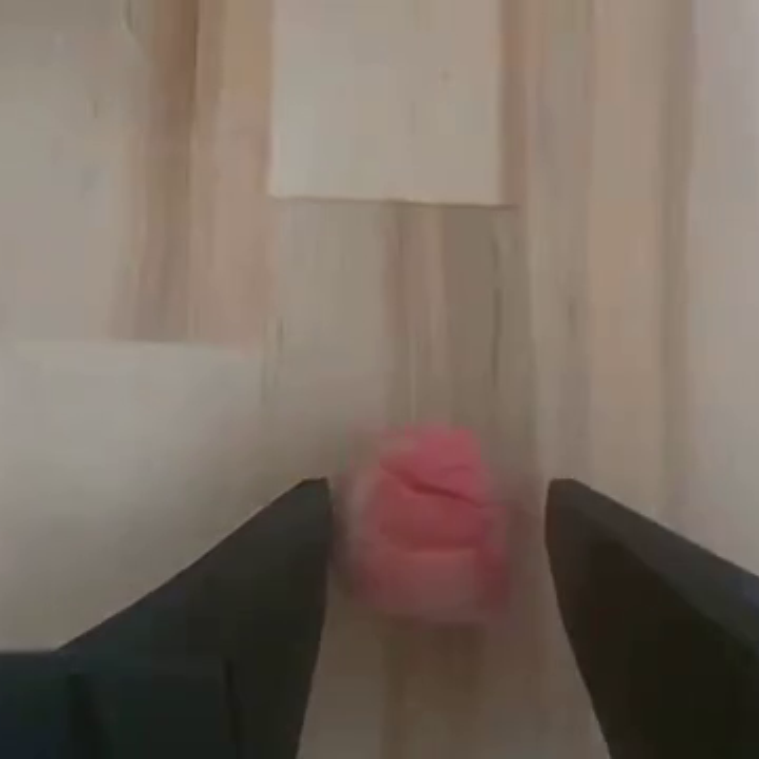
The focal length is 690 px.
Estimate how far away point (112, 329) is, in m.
0.112
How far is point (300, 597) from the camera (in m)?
0.081
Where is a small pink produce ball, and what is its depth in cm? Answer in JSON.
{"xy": [422, 547], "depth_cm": 10.1}
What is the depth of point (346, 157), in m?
0.120
